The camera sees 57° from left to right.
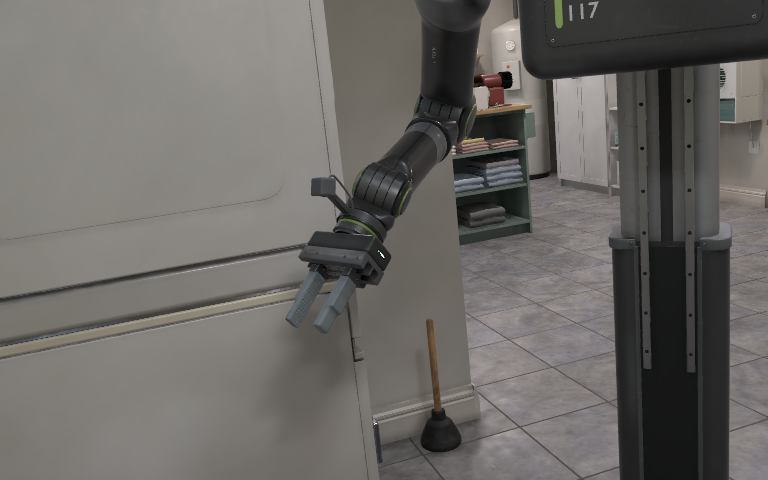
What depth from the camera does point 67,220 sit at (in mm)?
1045

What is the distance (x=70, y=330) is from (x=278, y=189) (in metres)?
0.388

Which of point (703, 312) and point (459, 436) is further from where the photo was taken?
point (459, 436)

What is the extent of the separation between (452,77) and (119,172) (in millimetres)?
520

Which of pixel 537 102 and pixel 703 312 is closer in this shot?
pixel 703 312

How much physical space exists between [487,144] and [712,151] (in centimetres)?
398.7

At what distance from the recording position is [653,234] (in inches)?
39.47

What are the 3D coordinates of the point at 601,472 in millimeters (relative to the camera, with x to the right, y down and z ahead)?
(634, 677, 2053)

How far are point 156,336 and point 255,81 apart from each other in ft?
1.418

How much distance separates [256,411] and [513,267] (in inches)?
124.56

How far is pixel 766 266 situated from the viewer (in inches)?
146.43

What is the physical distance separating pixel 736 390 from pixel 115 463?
2115 millimetres

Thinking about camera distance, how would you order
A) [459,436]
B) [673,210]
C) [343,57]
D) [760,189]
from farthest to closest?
[760,189]
[459,436]
[343,57]
[673,210]

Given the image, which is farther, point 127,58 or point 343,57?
point 343,57

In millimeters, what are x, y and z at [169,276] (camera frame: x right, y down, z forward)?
(-339, 58, 1113)

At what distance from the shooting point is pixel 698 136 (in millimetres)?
946

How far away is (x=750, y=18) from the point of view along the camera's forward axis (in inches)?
27.95

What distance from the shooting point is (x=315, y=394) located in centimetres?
122.9

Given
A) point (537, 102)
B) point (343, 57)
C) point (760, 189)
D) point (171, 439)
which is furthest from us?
point (537, 102)

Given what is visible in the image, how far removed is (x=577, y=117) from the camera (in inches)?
243.47

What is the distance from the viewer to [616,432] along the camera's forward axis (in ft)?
7.408

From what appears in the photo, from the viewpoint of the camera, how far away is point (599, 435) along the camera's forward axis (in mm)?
2251

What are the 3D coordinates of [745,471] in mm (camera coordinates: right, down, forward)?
(1016, 651, 1982)
